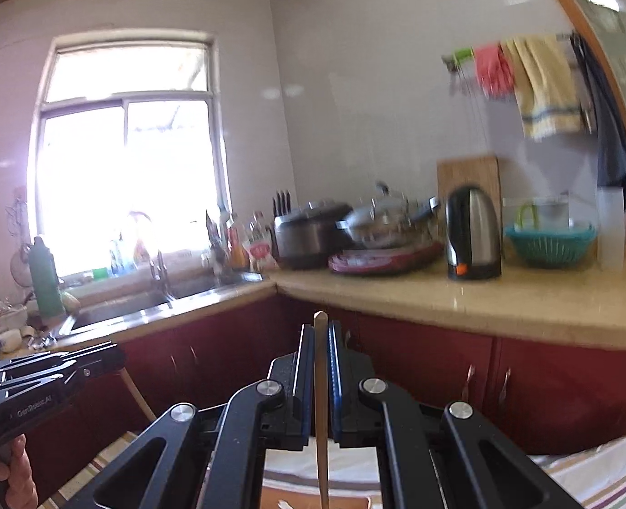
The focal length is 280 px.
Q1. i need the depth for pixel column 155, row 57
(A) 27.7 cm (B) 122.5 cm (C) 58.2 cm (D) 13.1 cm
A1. B

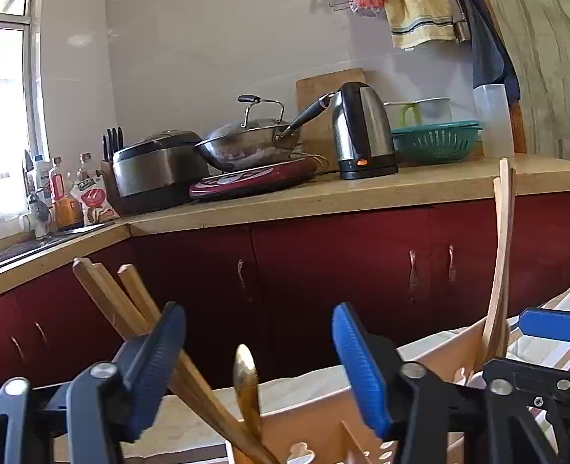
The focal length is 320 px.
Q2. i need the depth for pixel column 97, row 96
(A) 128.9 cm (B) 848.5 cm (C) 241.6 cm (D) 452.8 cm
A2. A

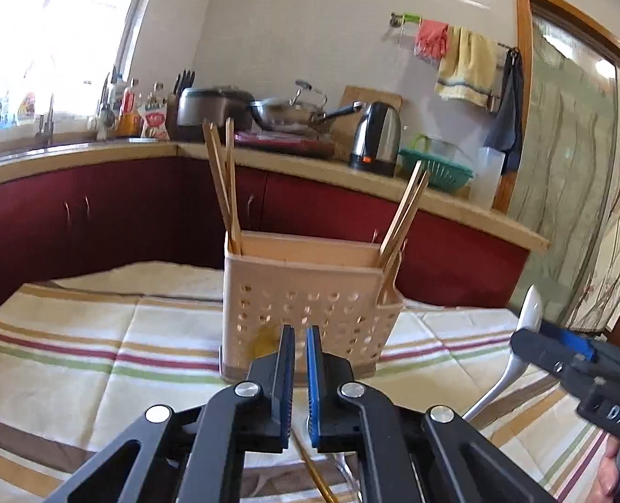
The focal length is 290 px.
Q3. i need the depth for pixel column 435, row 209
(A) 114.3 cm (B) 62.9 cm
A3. B

